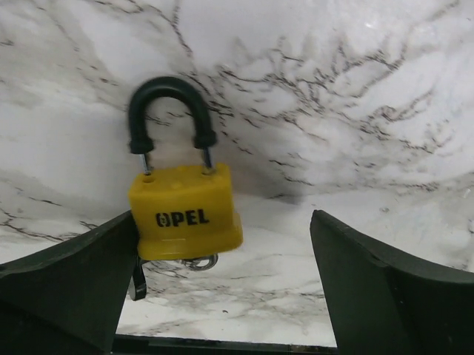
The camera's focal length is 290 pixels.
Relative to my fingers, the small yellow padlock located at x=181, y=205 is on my left.
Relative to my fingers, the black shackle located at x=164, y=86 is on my left.
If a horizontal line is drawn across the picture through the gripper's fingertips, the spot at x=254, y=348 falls below it.
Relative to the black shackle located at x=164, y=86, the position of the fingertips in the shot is lower.
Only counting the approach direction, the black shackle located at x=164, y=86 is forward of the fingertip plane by 0.8 inches.
